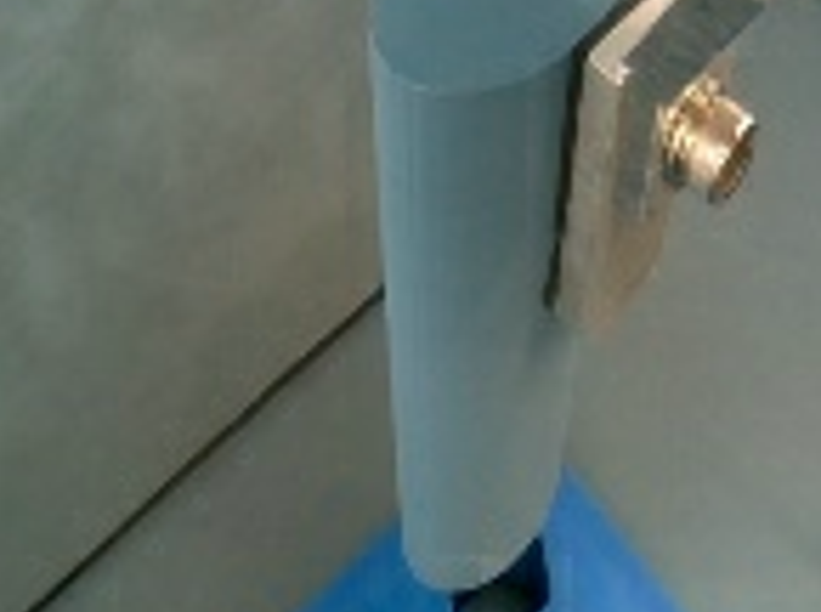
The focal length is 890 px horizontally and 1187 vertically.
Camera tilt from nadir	41 degrees
